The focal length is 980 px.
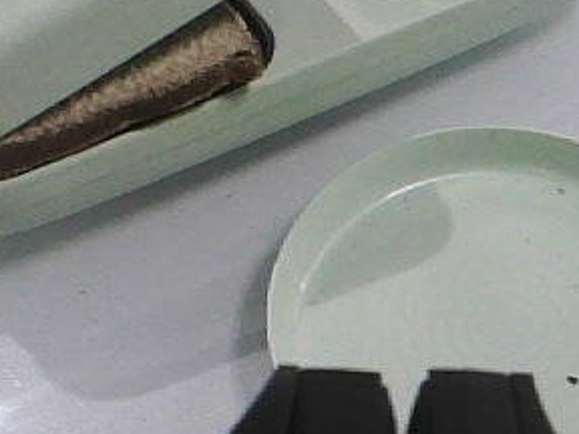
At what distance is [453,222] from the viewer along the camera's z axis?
0.406m

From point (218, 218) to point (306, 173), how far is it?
44 millimetres

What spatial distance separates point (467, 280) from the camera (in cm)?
38.8

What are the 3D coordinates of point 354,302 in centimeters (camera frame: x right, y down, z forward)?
(2.5, 3.3, 38.5)

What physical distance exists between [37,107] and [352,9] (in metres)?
0.138

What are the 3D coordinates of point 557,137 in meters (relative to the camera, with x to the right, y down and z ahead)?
(0.114, -0.034, 0.411)

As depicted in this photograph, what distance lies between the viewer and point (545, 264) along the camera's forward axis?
39.1cm

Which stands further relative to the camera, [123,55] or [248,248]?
[248,248]

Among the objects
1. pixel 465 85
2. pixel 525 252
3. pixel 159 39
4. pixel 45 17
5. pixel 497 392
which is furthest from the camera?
pixel 465 85

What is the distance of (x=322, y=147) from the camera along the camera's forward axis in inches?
17.42

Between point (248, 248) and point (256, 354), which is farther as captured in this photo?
point (248, 248)

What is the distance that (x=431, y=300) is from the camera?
0.384 metres

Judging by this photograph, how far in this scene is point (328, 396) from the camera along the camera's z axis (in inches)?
4.22

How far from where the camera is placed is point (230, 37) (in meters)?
0.365

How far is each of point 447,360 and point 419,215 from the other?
68 millimetres

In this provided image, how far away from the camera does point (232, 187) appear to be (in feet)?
1.409

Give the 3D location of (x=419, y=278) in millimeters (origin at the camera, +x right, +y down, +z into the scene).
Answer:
(52, 25, 390)

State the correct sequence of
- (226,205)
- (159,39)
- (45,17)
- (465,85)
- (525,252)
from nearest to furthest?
(45,17)
(159,39)
(525,252)
(226,205)
(465,85)

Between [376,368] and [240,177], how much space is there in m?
0.112

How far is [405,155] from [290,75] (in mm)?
61

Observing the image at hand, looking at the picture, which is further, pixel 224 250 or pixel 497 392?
pixel 224 250

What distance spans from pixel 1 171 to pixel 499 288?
0.190 metres

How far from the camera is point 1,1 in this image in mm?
335
